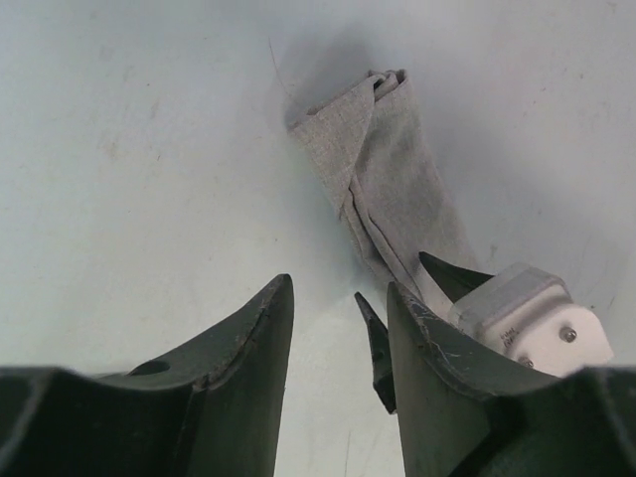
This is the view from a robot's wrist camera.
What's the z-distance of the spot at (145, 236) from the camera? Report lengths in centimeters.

24.9 cm.

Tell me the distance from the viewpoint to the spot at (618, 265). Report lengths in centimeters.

52.8 cm.

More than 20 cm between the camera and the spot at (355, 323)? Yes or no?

Yes.

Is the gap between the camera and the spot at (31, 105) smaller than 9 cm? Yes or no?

No.

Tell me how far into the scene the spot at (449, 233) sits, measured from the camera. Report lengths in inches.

13.6 in.

